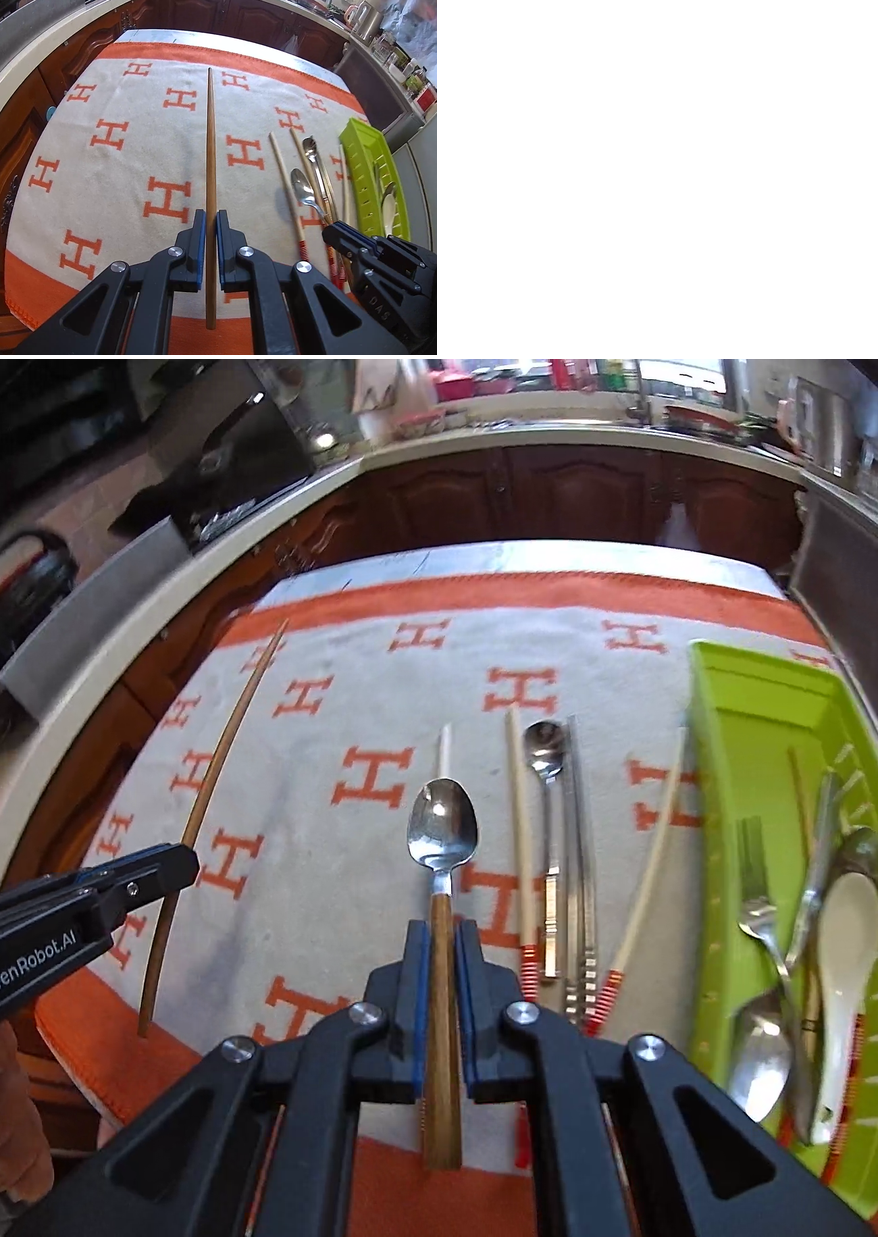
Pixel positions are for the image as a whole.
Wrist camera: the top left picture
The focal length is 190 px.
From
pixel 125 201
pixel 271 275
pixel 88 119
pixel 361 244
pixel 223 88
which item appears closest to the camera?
pixel 271 275

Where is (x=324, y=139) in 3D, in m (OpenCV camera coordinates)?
(0.181, -0.061, 0.277)

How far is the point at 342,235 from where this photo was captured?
0.134m

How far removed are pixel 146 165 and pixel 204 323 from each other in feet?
0.582

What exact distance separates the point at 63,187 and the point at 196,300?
0.626 feet

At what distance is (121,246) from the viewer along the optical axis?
15.6 centimetres

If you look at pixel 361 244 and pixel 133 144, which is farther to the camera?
pixel 133 144

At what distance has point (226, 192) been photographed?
8.00 inches

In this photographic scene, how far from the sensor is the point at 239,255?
7.7cm

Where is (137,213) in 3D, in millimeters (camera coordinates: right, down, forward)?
(-81, 37, 173)

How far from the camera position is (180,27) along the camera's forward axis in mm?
759

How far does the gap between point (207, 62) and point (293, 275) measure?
1.166ft

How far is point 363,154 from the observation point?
8.83 inches

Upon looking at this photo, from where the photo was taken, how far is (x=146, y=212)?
0.577 feet

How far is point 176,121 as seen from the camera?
230mm

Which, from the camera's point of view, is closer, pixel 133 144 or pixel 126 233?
pixel 126 233

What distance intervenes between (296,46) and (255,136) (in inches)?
37.72
